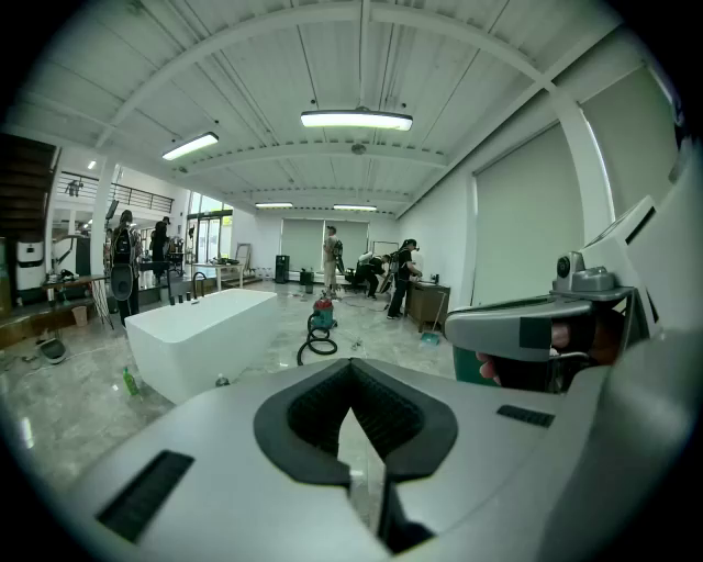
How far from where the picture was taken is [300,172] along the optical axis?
3340mm

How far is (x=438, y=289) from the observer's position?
2.546 metres

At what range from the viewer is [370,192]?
4.259 metres

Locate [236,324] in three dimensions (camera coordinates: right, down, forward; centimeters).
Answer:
(-100.6, 40.4, 127.1)

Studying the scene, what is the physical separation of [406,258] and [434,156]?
1.931m

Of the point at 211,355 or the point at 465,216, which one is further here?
the point at 465,216

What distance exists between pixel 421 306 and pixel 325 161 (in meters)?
3.263

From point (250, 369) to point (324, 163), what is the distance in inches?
142.61

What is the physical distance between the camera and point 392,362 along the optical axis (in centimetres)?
174.4

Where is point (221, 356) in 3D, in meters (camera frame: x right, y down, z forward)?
(-1.015, 0.609, 1.040)

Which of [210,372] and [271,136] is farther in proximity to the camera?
[271,136]

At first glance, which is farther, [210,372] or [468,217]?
[468,217]

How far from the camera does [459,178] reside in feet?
7.404

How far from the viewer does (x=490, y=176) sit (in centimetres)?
174.3

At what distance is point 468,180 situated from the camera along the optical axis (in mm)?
2096

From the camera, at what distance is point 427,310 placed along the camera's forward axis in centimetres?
258.8

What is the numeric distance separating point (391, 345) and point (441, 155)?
3178 millimetres
